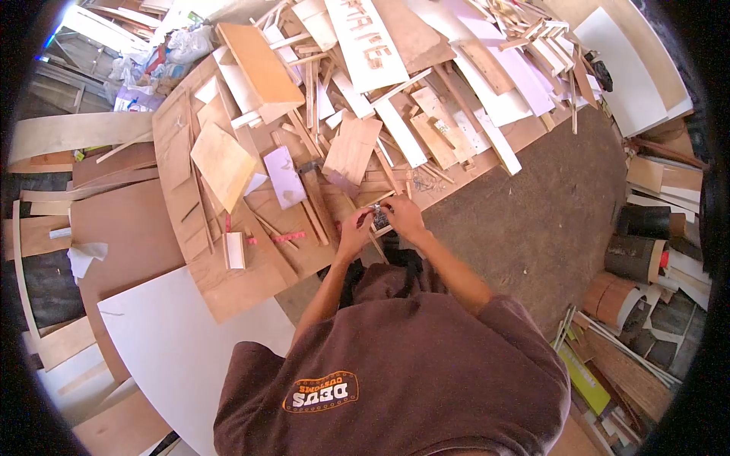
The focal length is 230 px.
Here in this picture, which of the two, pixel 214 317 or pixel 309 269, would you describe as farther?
pixel 214 317

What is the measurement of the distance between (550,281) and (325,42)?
6.414ft

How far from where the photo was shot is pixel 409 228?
1.768 ft

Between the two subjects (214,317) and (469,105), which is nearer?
(469,105)

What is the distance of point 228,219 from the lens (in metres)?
0.756

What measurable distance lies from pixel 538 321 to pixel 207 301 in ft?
6.796

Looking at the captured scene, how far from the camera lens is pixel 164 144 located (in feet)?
2.565

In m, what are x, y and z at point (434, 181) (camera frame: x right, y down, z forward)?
(0.222, -0.116, 0.692)

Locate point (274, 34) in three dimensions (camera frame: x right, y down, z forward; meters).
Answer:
(-0.377, -0.797, 0.714)

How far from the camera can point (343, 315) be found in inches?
15.29

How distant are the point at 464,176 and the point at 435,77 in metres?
0.346

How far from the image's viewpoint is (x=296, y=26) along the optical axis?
717mm

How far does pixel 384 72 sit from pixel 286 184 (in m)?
0.443

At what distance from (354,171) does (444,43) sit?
1.615ft

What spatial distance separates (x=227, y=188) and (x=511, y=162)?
88.1cm

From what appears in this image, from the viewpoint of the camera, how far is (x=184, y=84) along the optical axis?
0.774 metres

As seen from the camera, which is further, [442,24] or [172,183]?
[172,183]

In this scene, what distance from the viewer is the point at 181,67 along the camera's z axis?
140.4 centimetres

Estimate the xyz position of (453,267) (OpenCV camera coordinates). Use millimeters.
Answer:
(202, 106, 486)

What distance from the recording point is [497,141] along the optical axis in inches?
24.09

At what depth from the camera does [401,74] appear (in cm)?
53.6
